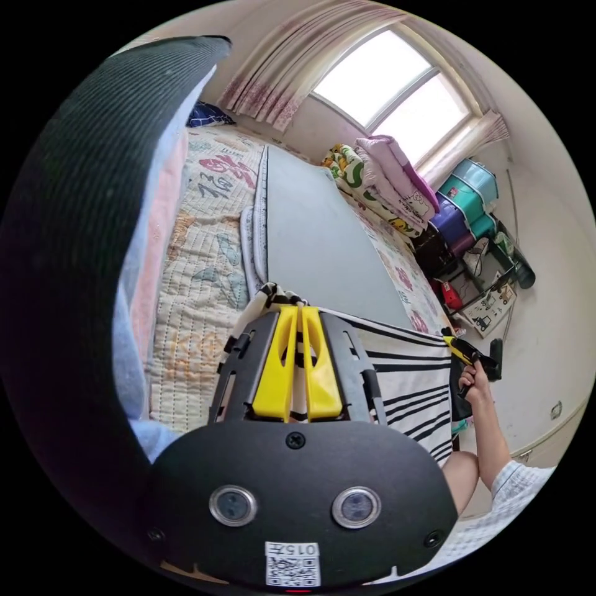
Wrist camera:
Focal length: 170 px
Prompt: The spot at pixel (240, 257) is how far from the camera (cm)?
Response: 29.9 centimeters

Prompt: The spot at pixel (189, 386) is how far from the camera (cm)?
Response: 16.4 centimeters

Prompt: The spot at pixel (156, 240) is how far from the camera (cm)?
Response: 11.3 centimeters

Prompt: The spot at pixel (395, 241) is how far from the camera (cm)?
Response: 121.1 centimeters

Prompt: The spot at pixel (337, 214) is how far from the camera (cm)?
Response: 66.2 centimeters

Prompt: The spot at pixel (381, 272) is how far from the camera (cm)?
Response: 59.0 centimeters

